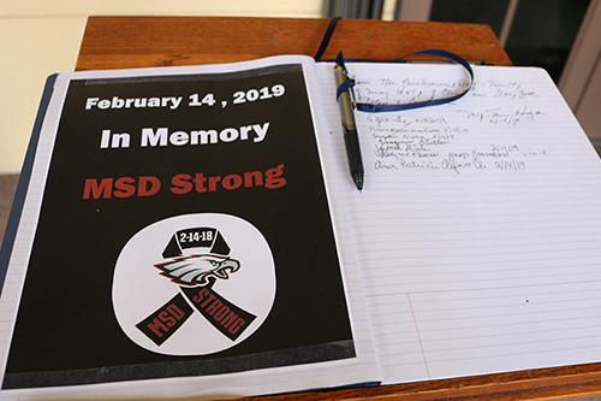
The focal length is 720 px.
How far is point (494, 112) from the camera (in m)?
0.70
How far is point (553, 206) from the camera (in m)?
0.62
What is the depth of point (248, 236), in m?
0.56
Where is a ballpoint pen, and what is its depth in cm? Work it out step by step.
Position in the image: (349, 122)
Edge pixels: (338, 54), (359, 190)
Size in pixels = sqrt((359 - 338)**2 + (190 - 54)**2) = 138 px
Physical size ~ 12.3 cm
Distance from the camera = focal length * physical size / size in pixels = 720 * 12.3 / 138 = 64.2 cm
